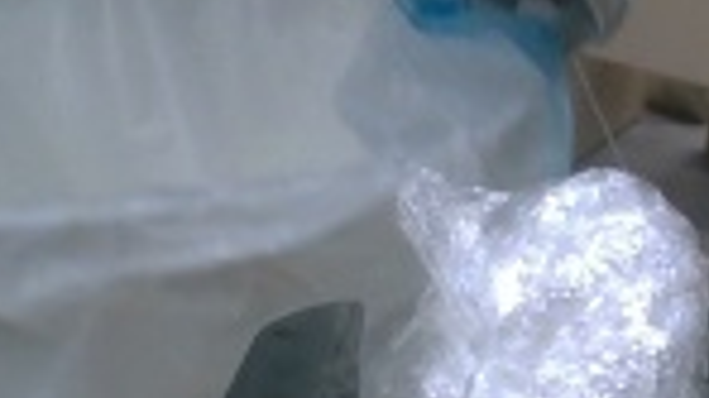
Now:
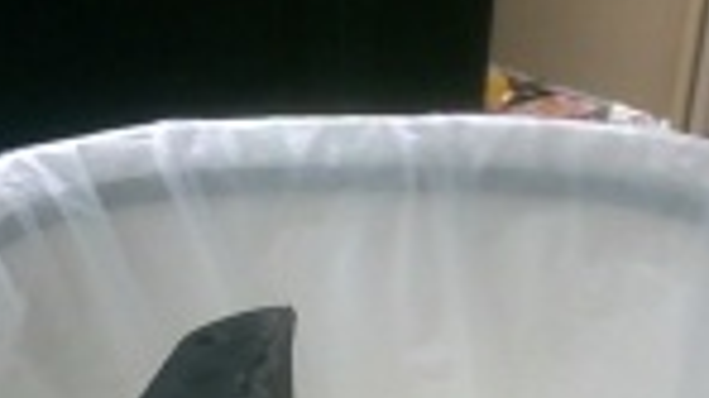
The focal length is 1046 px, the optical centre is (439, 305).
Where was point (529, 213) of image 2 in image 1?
out of view
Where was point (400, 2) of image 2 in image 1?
out of view
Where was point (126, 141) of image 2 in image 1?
out of view
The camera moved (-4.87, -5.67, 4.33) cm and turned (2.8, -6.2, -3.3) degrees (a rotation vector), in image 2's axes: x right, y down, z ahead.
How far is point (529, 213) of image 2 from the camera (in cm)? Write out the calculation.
In image 1: out of view, so can't triangulate
Estimated depth ≈ 26.7 cm
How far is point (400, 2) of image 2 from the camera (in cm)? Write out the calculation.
In image 1: out of view, so can't triangulate
Estimated depth ≈ 144.2 cm
